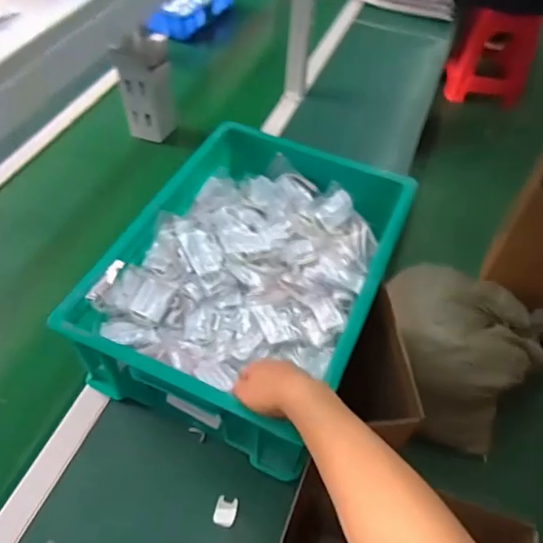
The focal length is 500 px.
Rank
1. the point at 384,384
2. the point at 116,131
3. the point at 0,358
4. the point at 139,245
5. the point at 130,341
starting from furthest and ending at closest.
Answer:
the point at 116,131
the point at 384,384
the point at 0,358
the point at 139,245
the point at 130,341

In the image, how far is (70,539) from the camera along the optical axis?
0.616 m

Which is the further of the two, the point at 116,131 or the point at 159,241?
the point at 116,131

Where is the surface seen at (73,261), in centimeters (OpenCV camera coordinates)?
(-41.9, -2.2, 105.8)

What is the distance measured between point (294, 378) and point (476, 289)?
3.718 ft

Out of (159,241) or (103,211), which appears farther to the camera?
(103,211)

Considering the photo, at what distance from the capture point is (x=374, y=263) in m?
0.713

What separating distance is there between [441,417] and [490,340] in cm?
24.4

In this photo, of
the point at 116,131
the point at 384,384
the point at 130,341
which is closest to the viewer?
the point at 130,341

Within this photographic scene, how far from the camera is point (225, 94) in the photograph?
1.615m

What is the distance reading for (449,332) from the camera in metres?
1.354

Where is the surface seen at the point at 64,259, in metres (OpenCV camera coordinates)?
(-0.433, -0.025, 1.044)

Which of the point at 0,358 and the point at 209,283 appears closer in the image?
the point at 209,283

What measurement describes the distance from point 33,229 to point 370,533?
35.21 inches

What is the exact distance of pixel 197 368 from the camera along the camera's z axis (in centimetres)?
67.1

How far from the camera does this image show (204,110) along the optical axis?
1.564 meters

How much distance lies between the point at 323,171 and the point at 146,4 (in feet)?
1.293

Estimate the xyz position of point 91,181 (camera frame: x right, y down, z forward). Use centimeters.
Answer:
(-39.7, -20.0, 110.6)

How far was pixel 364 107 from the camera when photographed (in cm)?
155.3

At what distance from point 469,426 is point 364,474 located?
109.9cm

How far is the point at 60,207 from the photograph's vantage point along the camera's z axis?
1.060 metres

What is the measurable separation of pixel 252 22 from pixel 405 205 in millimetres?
1134

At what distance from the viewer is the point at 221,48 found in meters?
1.582
